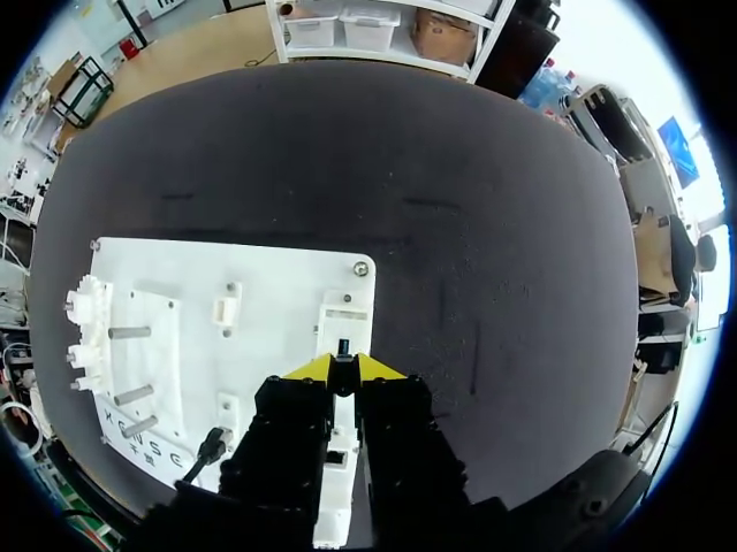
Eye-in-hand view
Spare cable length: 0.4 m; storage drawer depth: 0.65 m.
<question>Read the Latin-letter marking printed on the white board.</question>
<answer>XENSE</answer>
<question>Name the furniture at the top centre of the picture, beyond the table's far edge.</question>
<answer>A white shelving unit</answer>
<question>Checking: how far is the spot at (x=342, y=349) from my camera right now?</question>
<answer>About 4.9in</answer>
<question>I need the actual distance from pixel (x=301, y=255) to the spot at (x=342, y=349), not the on-screen one.</question>
<answer>About 2.6in</answer>
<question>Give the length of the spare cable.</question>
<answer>The spare cable is 0.4 m long.</answer>
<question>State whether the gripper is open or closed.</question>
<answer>The gripper is nearly closed, with its yellow tips close together.</answer>
<question>Taking 15in as the threshold, is pixel (x=206, y=101) beyond it from the camera?</question>
<answer>No</answer>
